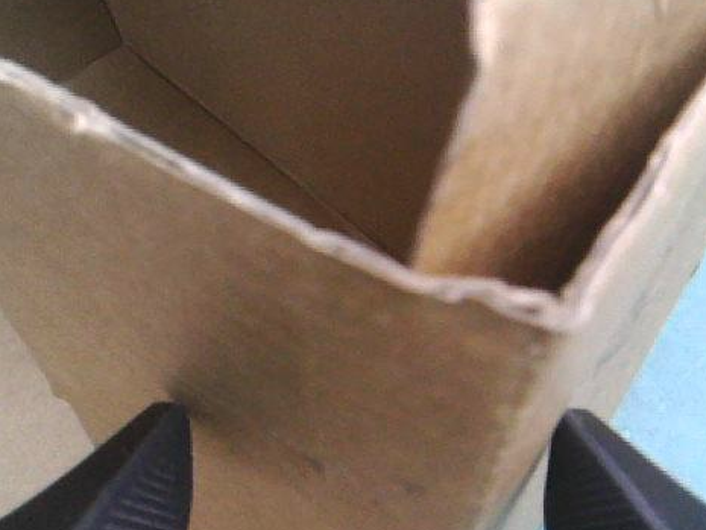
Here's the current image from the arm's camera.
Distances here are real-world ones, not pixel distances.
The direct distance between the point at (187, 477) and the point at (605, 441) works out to 6.3 centimeters.
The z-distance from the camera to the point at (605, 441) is 10.5 centimeters.
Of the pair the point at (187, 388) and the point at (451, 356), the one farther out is the point at (187, 388).
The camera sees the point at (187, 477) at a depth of 11.9 centimeters.
